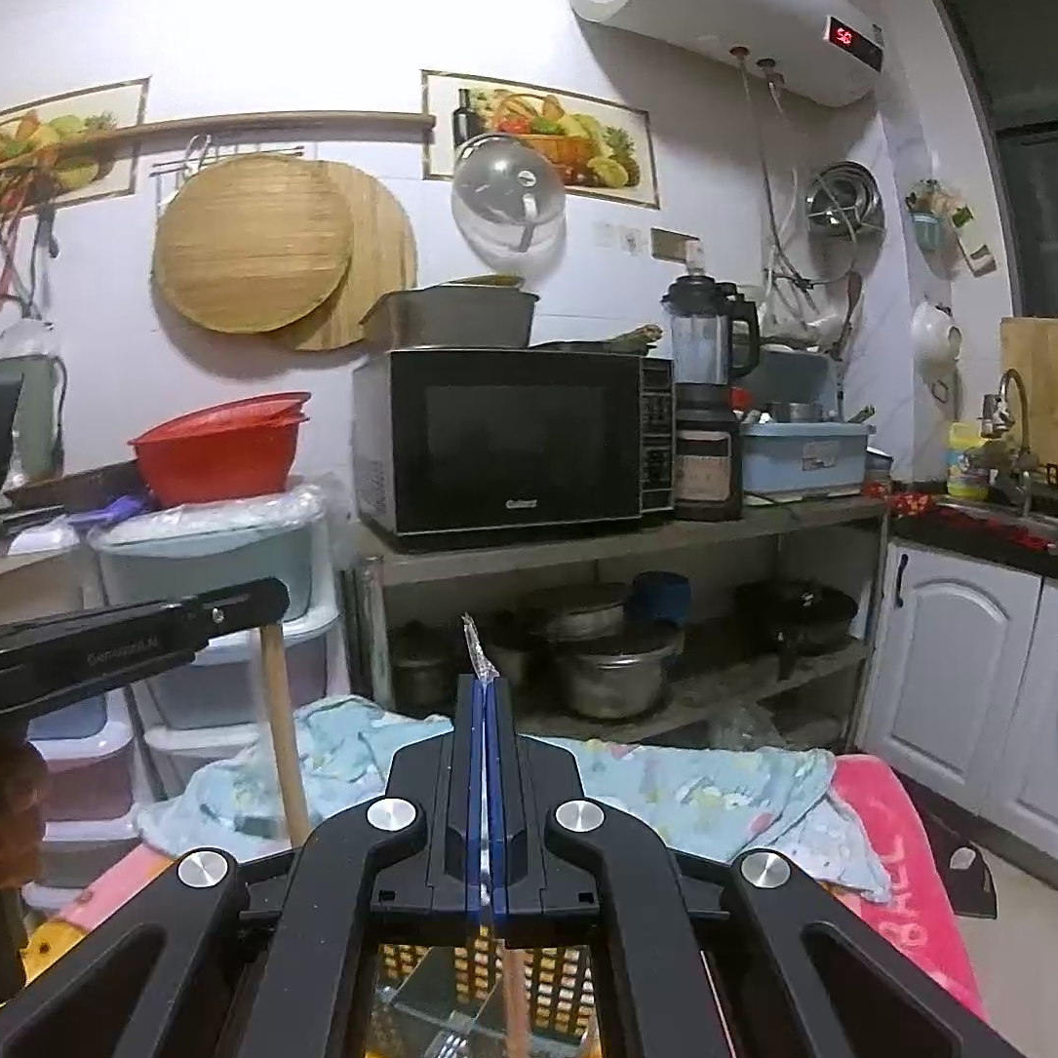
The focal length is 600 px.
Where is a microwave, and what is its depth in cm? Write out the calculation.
Pixel: (473, 442)
Edge pixels: (513, 349), (513, 533)
Size in pixels = 533 - 349 = 184 px
Actual size ≈ 26.6 cm
Depth = focal length * actual size / size in pixels = 600 * 26.6 / 184 = 86.7 cm
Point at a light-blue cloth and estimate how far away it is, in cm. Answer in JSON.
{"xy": [717, 803], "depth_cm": 55.9}
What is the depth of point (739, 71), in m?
1.218
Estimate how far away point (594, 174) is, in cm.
118.4
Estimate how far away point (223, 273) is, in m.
0.945
